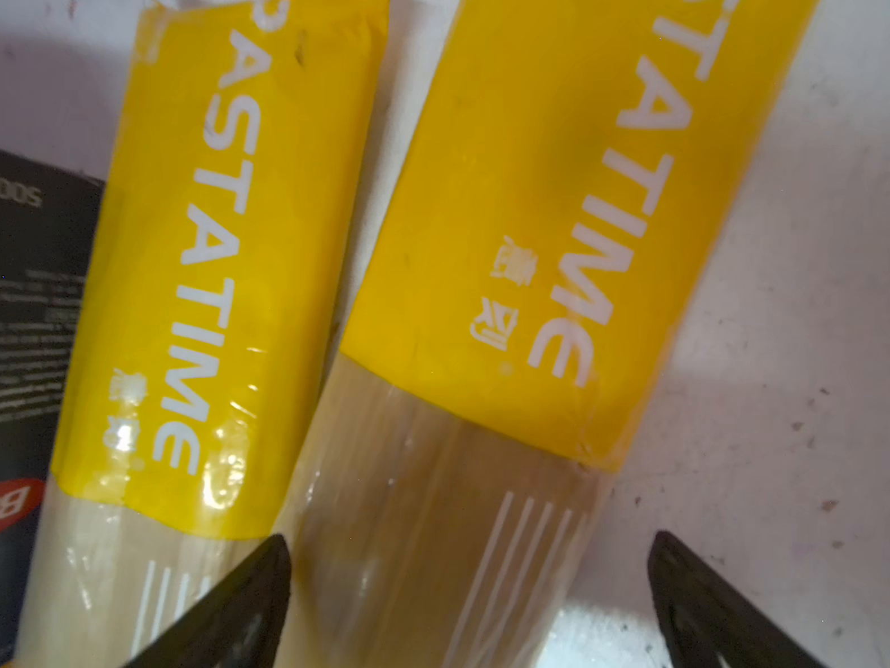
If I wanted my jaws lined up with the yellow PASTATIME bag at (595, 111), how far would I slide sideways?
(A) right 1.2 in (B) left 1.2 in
(A)
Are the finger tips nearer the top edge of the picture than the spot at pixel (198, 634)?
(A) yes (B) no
(A)
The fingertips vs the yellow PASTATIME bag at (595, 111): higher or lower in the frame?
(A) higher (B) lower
(B)
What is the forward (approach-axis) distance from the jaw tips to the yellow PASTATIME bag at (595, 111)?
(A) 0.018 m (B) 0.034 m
(B)
